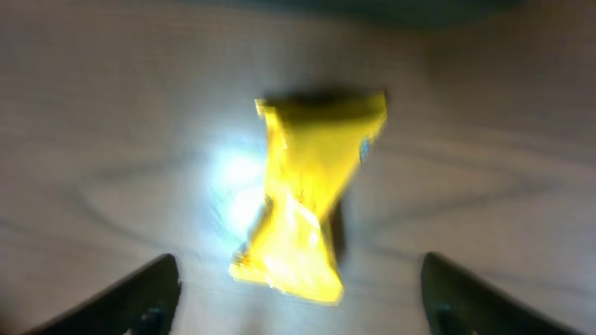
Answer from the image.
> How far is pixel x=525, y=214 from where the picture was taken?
Around 167 millimeters.
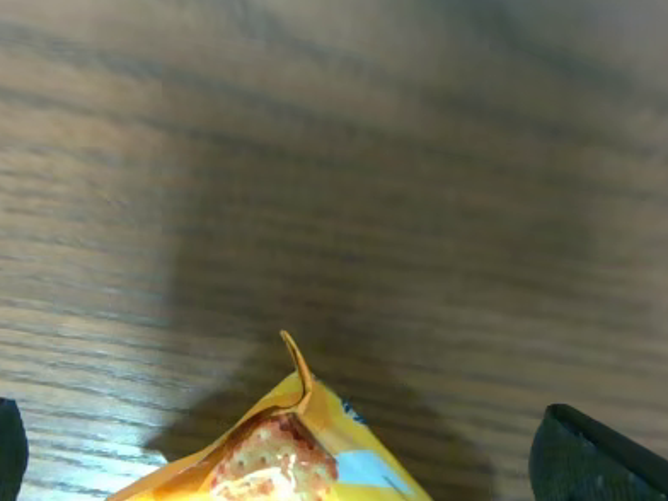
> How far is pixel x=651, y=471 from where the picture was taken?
Around 74 millimeters.
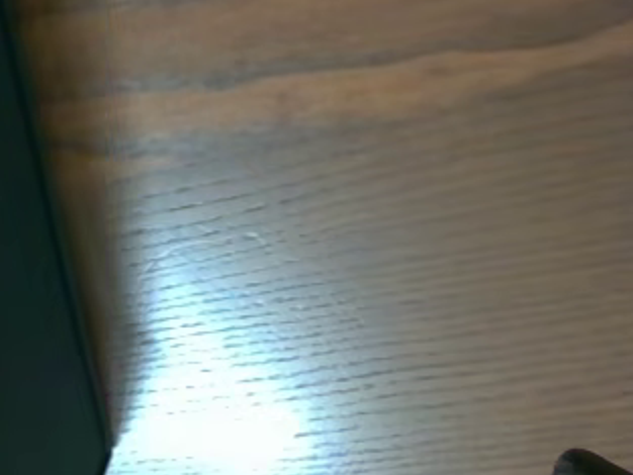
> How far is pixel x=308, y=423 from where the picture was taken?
Around 241 millimeters.
